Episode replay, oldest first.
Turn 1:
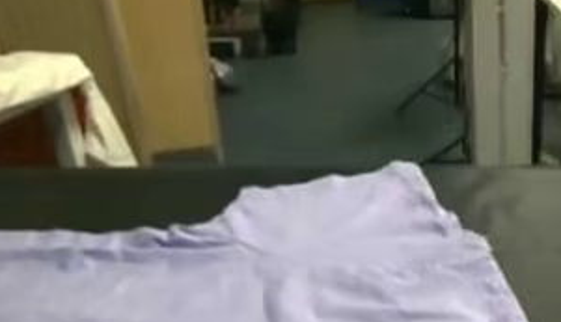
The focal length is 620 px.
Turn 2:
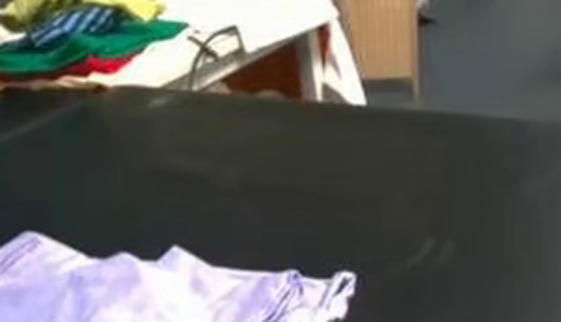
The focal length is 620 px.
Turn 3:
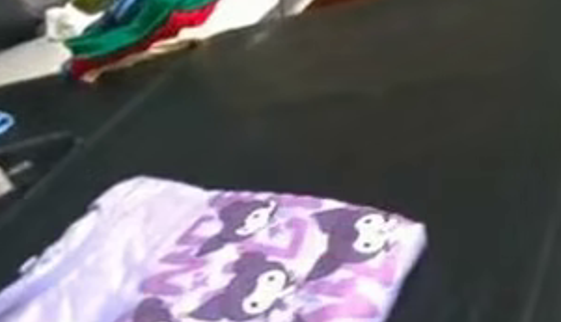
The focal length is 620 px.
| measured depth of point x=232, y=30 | 0.82 m. |
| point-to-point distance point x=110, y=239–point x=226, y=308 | 0.14 m. |
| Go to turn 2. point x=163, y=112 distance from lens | 0.82 m. |
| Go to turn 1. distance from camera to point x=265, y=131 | 3.31 m. |
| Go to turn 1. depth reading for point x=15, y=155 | 1.35 m. |
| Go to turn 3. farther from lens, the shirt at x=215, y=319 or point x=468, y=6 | Point x=468, y=6. |
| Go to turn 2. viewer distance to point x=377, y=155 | 0.61 m. |
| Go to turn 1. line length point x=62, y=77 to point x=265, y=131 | 2.11 m. |
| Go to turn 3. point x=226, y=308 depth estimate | 0.30 m. |
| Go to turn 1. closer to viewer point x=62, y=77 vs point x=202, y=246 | Point x=202, y=246. |
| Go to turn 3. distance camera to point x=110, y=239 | 0.42 m. |
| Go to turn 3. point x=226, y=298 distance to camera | 0.31 m. |
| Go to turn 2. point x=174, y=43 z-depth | 1.11 m. |
